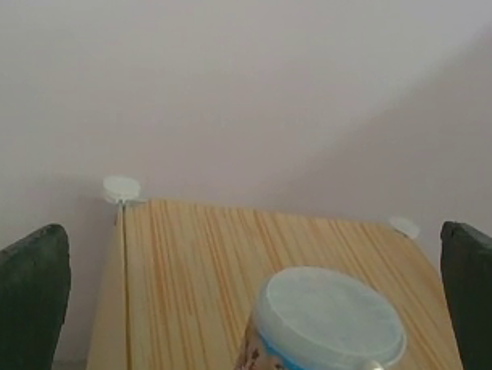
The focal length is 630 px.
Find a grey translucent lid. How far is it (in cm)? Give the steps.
Location: (325, 319)
Edge pixels: (262, 290), (399, 358)
Span in the image = √((399 − 262)² + (358 − 290)²) = 153 px
Physical span ≈ 6.1 cm
Distance from the camera = focal length × physical span / span in the image = 630 × 6.1 / 153 = 25.1 cm
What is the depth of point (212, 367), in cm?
42.7
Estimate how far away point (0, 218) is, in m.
0.694
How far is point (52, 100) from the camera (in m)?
0.648
